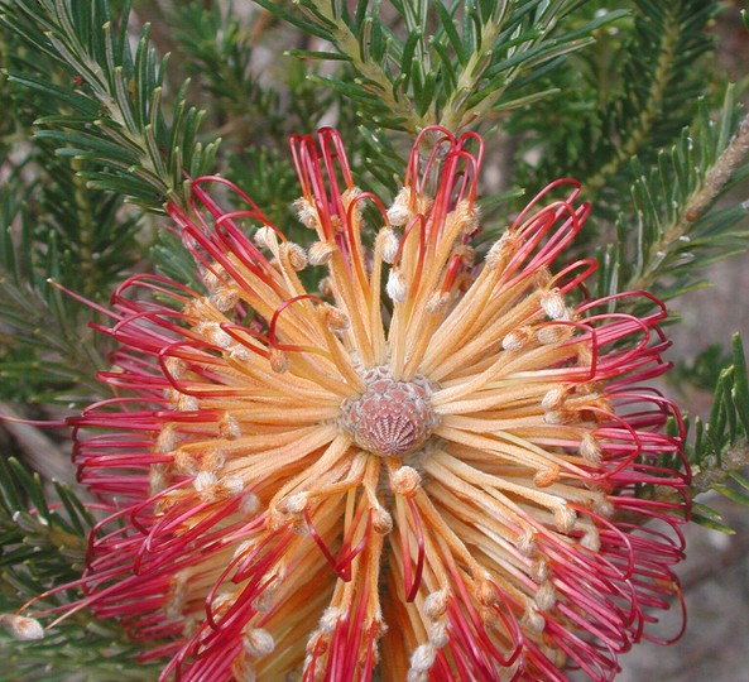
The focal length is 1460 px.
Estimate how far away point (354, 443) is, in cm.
20.9
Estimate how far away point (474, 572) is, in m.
0.20
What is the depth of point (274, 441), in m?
0.21
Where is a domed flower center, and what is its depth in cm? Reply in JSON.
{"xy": [390, 414], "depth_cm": 20.3}
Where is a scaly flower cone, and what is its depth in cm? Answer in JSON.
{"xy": [382, 441], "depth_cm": 20.4}
